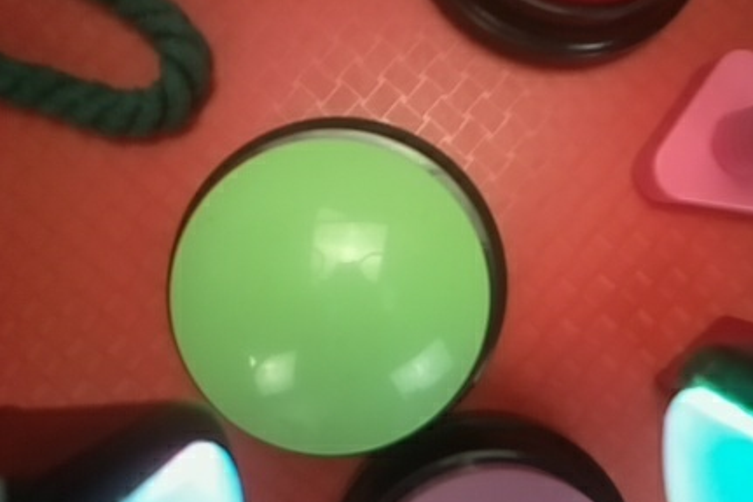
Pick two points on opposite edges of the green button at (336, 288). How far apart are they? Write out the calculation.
Real size ≈ 7.2 cm
Edge pixels: (223, 175), (450, 402)
Size in the image = √((450 - 223)² + (402 - 175)²) = 321 px
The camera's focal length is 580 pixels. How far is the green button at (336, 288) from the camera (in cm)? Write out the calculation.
Depth = focal length · real size / size in the image = 580 · 7.2 / 321 = 13.0 cm
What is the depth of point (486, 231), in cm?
14.1
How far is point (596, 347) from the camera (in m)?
0.167
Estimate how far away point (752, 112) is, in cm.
14.4
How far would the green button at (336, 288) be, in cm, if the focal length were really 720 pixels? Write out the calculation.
Depth = focal length · real size / size in the image = 720 · 7.2 / 321 = 16.1 cm
